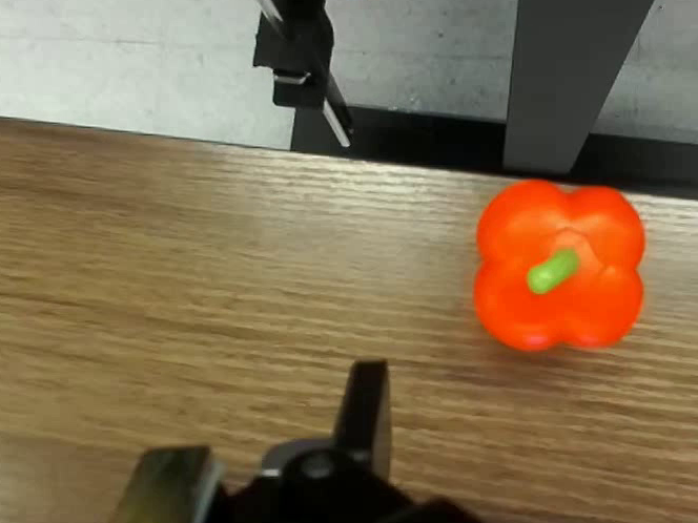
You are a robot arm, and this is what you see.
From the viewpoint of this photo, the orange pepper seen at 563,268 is 0.185 meters away.
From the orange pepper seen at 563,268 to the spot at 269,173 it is 0.125 meters.
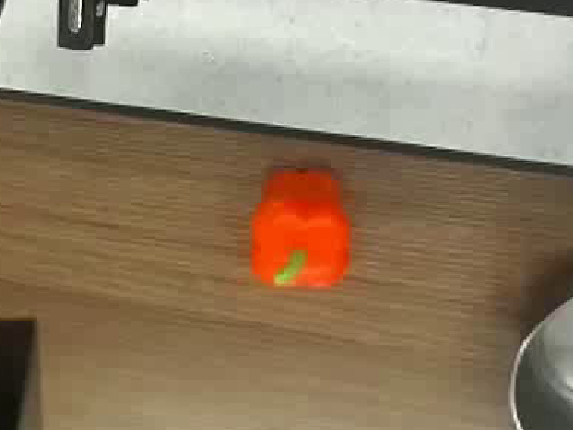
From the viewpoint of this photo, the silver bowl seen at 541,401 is 0.579 meters away.
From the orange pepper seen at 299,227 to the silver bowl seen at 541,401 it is 0.176 meters.
